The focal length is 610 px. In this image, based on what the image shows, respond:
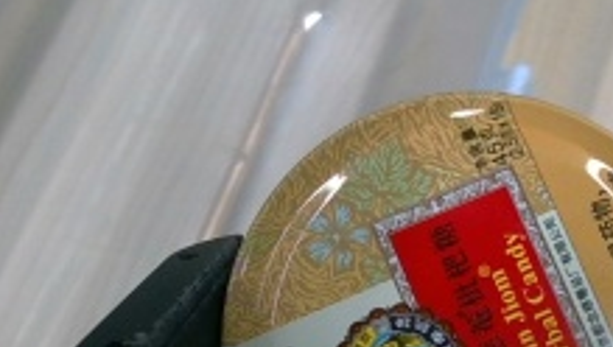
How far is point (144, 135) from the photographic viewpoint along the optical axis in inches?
10.06

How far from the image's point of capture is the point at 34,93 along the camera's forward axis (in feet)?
0.876

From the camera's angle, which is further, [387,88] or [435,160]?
[387,88]

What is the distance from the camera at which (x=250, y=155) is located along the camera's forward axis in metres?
0.247

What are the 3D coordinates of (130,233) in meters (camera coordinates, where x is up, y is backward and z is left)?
(-0.024, -0.244, 0.066)

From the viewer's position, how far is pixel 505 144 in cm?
7.7

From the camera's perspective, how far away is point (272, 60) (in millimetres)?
259

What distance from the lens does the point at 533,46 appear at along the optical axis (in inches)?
9.73

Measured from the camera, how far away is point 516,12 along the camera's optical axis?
253mm

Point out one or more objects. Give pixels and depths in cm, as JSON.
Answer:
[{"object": "round candy tin", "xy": [477, 331], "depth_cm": 7.3}]

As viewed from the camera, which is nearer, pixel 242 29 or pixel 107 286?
pixel 107 286

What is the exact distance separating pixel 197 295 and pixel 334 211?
0.81 inches

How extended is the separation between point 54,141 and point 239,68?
7.7 cm

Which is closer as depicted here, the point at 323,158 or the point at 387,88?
the point at 323,158

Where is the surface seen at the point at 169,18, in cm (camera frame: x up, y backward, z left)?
(6.3, -27.1, 5.5)

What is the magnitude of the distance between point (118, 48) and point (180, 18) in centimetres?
2.8

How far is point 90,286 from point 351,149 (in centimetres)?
18.5

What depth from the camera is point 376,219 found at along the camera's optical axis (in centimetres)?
7.8
